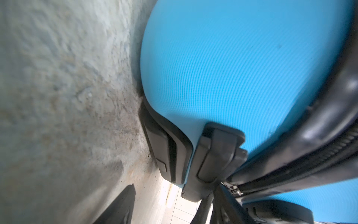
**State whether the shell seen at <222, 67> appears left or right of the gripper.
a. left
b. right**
b.

